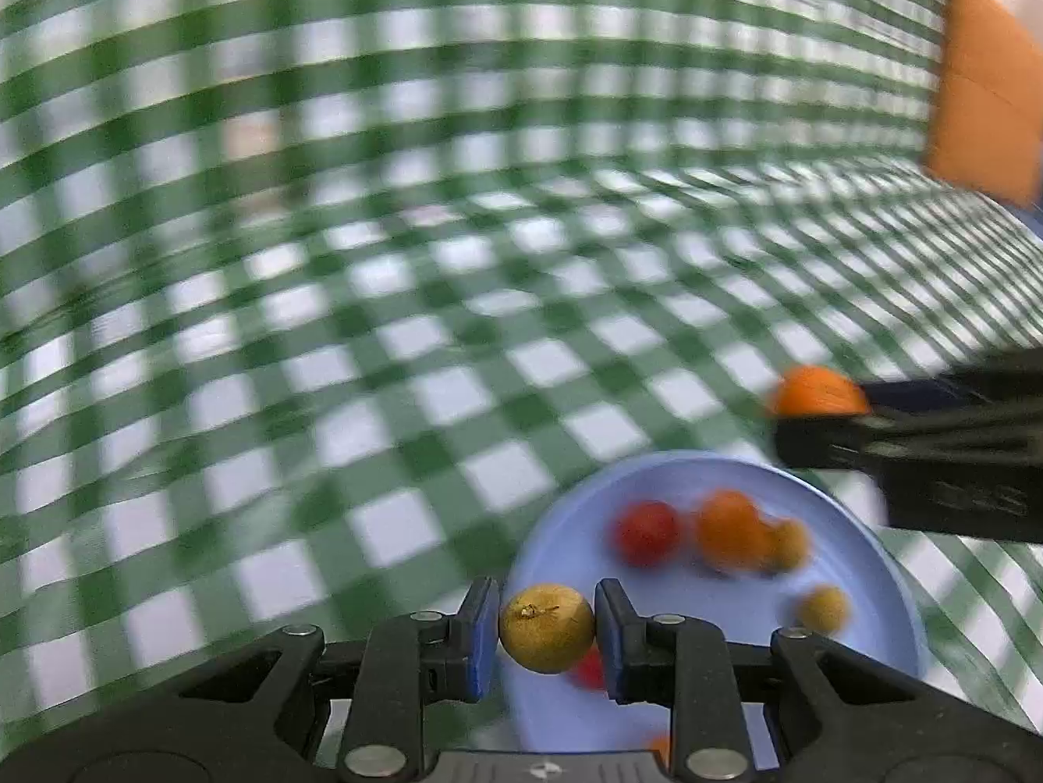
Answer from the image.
shallower of the light blue plate located at (869, 579) and the orange box located at (986, 94): light blue plate
front-most of the red fruit located at (645, 533), the small yellow-brown fruit located at (546, 628): small yellow-brown fruit
the red fruit located at (645, 533) width estimate (mm): 35
